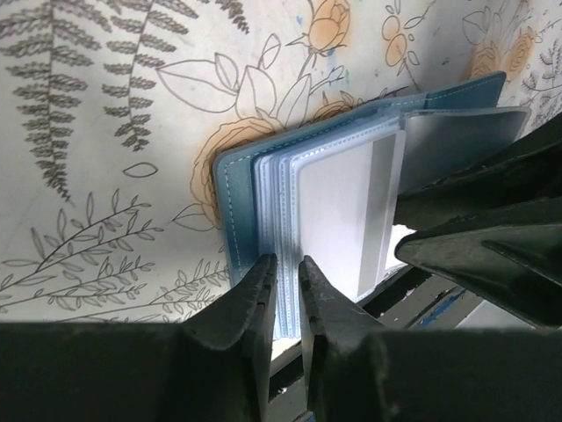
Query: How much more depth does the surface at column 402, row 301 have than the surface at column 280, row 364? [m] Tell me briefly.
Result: by 0.059 m
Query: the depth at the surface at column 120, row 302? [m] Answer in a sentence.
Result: That's 0.124 m.
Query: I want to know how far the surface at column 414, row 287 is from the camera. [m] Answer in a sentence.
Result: The camera is 0.274 m from the surface at column 414, row 287.
